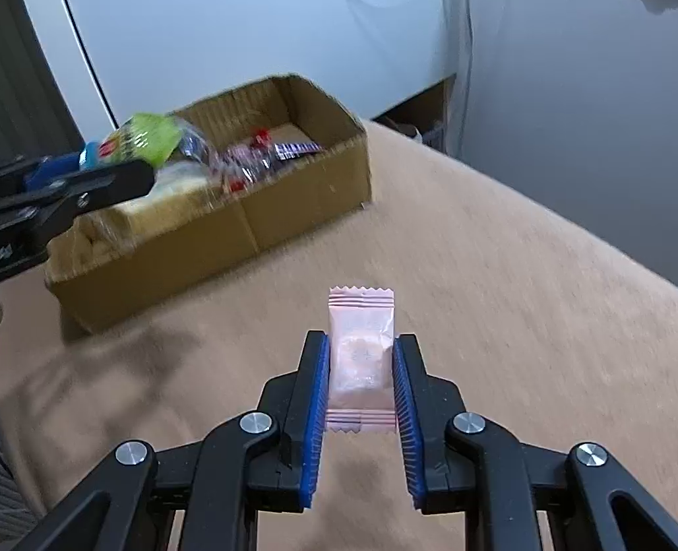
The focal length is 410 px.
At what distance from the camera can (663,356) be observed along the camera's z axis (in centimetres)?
19.4

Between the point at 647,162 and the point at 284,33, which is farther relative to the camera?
the point at 647,162

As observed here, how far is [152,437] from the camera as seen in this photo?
0.22 meters

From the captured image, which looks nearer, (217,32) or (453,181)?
(453,181)

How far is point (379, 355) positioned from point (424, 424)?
0.142ft

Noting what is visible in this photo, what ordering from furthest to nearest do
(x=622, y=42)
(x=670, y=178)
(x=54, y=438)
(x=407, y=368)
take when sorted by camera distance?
(x=670, y=178) > (x=622, y=42) > (x=54, y=438) > (x=407, y=368)

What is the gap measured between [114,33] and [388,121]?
2.024 ft

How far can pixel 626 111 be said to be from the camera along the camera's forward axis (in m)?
0.49

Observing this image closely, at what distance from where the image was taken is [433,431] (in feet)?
0.26

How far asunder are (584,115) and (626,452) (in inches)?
23.63

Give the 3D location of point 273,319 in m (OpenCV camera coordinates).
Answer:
(-0.043, 0.029, 0.262)

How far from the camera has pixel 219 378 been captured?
0.24 m

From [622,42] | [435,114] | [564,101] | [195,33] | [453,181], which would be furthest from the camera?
[435,114]

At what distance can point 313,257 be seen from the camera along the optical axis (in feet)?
0.96

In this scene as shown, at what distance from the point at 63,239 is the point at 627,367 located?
42.4 cm

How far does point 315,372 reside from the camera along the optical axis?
10.0 cm

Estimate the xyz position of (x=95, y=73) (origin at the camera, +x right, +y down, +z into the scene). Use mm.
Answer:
(-255, -201, 326)

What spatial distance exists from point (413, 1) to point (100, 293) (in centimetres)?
61.9

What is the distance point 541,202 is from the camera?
2.479 feet

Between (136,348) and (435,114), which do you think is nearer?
(136,348)

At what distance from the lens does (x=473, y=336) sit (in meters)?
0.23

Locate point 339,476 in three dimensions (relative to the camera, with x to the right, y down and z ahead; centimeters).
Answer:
(-0.1, 10.5, 19.4)

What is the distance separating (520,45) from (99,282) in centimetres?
70.8
